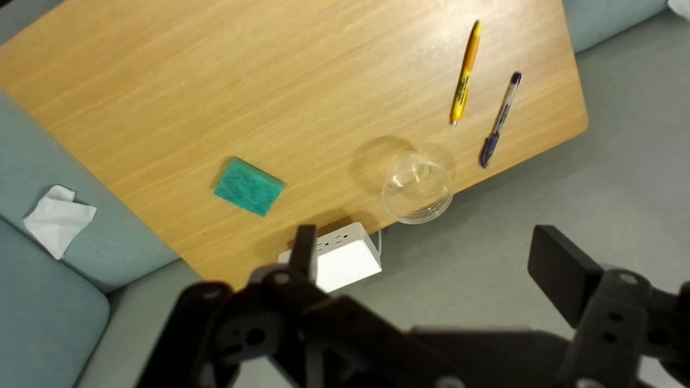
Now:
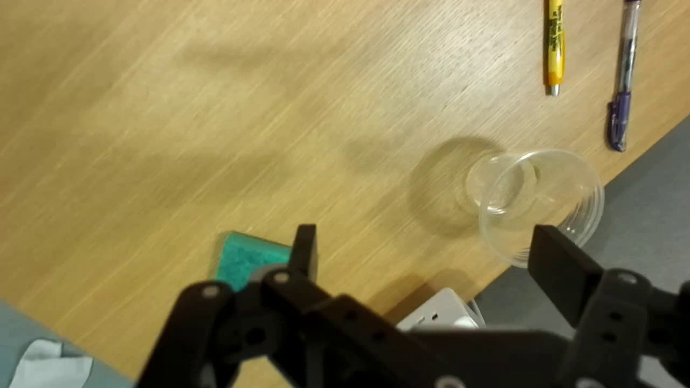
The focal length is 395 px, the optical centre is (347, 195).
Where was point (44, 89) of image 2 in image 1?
[138, 44]
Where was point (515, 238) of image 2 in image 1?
[409, 203]
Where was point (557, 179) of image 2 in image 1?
[443, 175]
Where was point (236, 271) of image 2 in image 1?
[233, 182]
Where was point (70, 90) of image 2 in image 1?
[154, 49]
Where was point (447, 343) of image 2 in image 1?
on the gripper
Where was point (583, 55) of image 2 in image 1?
[477, 106]
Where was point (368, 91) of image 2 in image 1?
[340, 95]
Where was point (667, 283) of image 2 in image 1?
[490, 250]
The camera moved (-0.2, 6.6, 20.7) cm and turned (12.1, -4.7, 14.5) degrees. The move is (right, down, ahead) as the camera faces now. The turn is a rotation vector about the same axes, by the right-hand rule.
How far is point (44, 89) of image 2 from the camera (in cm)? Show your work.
Match in image 1: (138, 44)
Lens distortion: small
Without the rotation = (138, 44) rotated by (-12.1, 4.7, -14.5) degrees = (167, 184)
Disparity in x = 167 - 44 = 123 px
Pixels from centre = 167 - 347 = -180 px
Depth = (focal length * move right - pixels from centre * move ahead) / disparity = (395 * (-0.2) - (-180) * 20.7) / 123 = (-79 - (-3726)) / 123 = 3647 / 123 = 29.7 cm
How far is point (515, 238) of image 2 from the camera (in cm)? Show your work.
Match in image 1: (409, 203)
Lens distortion: small
Without the rotation = (409, 203) rotated by (-12.1, 4.7, -14.5) degrees = (455, 267)
Disparity in x = 455 - 515 = -60 px
Pixels from centre = 455 - 347 = 108 px
Depth = (focal length * move right - pixels from centre * move ahead) / disparity = (395 * (-0.2) - 108 * 20.7) / (-60) = (-79 - 2235.6) / (-60) = -2314.6 / (-60) = 38.6 cm
